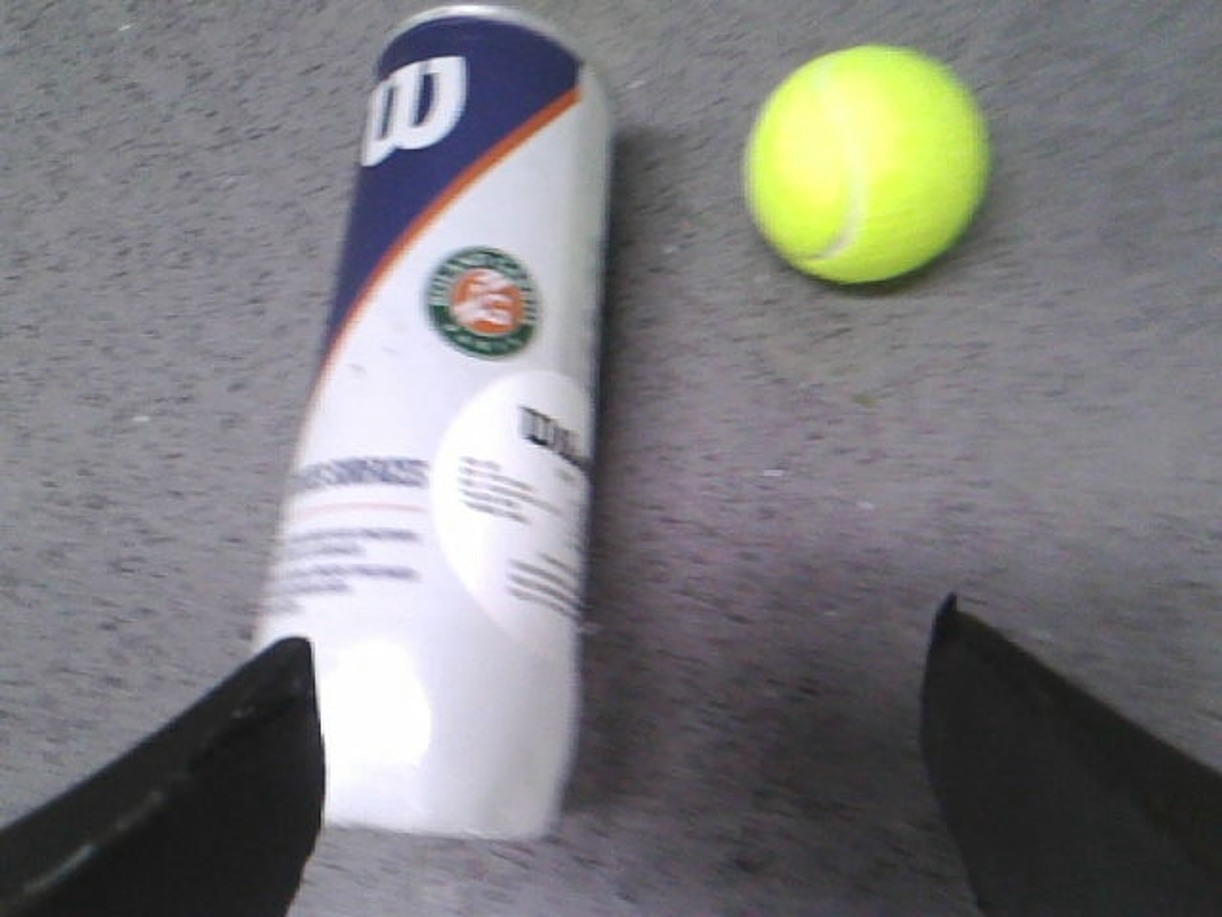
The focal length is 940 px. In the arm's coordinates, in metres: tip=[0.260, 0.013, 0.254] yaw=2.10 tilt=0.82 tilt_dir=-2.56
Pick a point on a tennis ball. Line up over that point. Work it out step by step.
Tennis ball: pixel (867, 148)
Spot straight below the gripper: (659, 805)
Gap right in the image ≈ 0.062 m
Gap up in the image ≈ 0.156 m
Image right, in the arm's axes = (cos(yaw), sin(yaw)) = (cos(2.10), sin(2.10)) = (-0.505, 0.863)
Image up, in the arm's axes = (-sin(yaw), cos(yaw)) = (-0.863, -0.505)
Move = gap right × image right + gap up × image up = 0.062 × (-0.505, 0.863) + 0.156 × (-0.863, -0.505) = (-0.166, -0.025) m
Target = tip + move = (0.260, 0.013) + (-0.166, -0.025) = (0.094, -0.012) m
Distance to move = √((-0.166)² + (-0.025)²) = 0.168 m
Lined up before the move (within 0.02 m)? 0.168 ≥ 0.02, so no
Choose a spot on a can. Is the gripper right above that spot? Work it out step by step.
Can: pixel (430, 558)
Spot straight below the gripper: (659, 805)
Gap right in the image ≈ -0.046 m
Gap up in the image ≈ 0.043 m
Image right, in the arm's axes = (cos(yaw), sin(yaw)) = (cos(2.10), sin(2.10)) = (-0.505, 0.863)
Image up, in the arm's axes = (-sin(yaw), cos(yaw)) = (-0.863, -0.505)
Move = gap right × image right + gap up × image up = -0.046 × (-0.505, 0.863) + 0.043 × (-0.863, -0.505) = (-0.014, -0.061) m
Target = tip + move = (0.260, 0.013) + (-0.014, -0.061) = (0.246, -0.048) m
Distance to move = √((-0.014)² + (-0.061)²) = 0.063 m
Lined up (within 0.02 m)? 0.063 ≥ 0.02, so no
